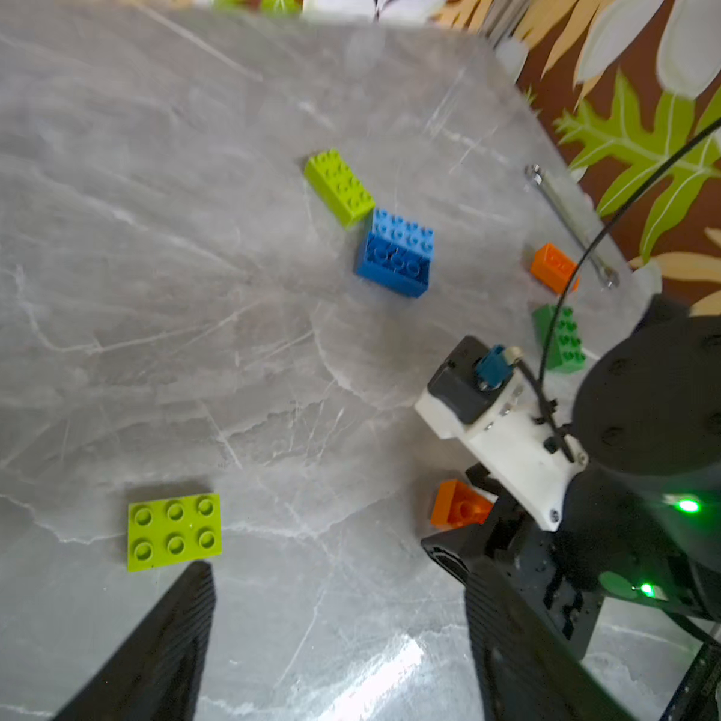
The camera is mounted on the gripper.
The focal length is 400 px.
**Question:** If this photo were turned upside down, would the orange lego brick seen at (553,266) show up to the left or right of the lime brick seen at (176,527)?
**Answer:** Left.

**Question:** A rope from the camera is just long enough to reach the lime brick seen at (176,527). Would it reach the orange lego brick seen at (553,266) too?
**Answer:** No.

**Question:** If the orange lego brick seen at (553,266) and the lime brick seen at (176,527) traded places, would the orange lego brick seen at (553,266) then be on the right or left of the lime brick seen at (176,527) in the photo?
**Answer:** Left.

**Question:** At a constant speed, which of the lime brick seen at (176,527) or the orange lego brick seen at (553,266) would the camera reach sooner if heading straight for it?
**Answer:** The lime brick.

